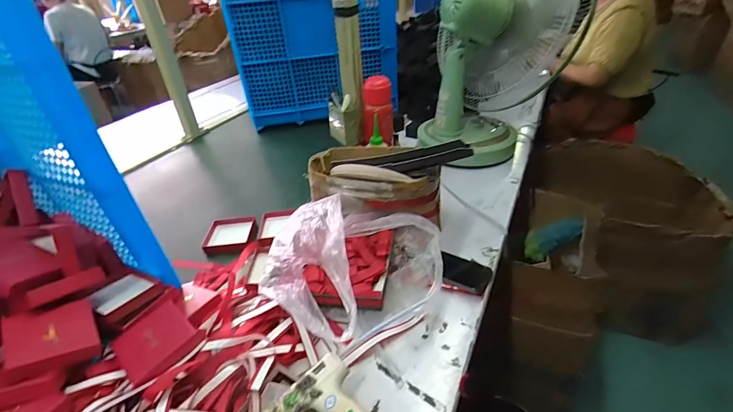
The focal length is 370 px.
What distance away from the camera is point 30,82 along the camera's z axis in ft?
1.427

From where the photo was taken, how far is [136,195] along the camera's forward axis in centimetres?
99.8

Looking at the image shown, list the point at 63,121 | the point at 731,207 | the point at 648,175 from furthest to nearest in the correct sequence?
the point at 648,175, the point at 731,207, the point at 63,121

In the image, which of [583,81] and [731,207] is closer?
[731,207]

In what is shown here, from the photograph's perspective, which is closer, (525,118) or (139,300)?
(139,300)

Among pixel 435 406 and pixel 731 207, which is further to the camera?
pixel 731 207

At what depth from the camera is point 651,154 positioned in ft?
4.306

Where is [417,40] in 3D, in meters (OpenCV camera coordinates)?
(0.187, -0.611, 1.357)

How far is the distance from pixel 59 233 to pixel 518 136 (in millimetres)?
1021

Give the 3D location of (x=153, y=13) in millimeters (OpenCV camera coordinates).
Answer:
(-609, -549, 1052)

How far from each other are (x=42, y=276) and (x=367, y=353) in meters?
0.448

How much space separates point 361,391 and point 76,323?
39.0 centimetres

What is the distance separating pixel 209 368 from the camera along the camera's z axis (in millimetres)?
494

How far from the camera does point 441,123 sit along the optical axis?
3.154 ft

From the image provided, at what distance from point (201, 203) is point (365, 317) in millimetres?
601

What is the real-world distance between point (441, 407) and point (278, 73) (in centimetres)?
105.4

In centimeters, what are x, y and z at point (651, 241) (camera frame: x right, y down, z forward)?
(82.9, 10.2, 107.0)

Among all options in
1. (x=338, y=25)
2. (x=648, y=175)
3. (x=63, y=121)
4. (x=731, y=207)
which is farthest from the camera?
(x=648, y=175)

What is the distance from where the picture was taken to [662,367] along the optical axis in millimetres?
1288

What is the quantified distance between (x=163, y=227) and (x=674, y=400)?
172.7 cm

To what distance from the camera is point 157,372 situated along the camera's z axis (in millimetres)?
476

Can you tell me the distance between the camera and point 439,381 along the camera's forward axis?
0.496 metres

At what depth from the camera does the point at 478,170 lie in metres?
0.950
